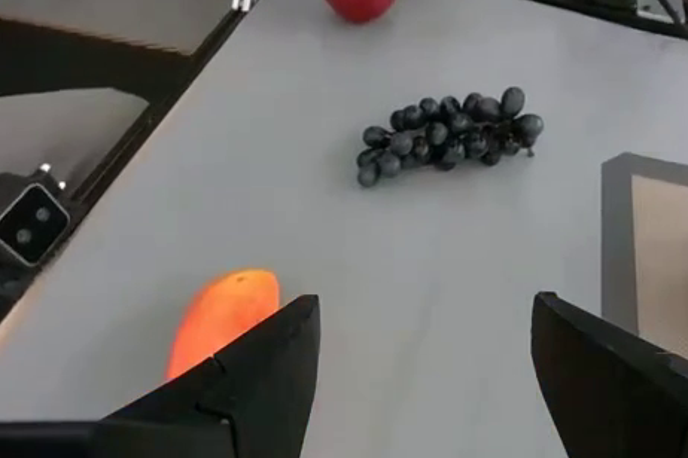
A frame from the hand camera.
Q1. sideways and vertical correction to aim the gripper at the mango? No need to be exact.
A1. 99 mm to the left and 75 mm down

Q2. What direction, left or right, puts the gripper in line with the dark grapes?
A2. right

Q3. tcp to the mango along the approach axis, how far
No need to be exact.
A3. 127 mm

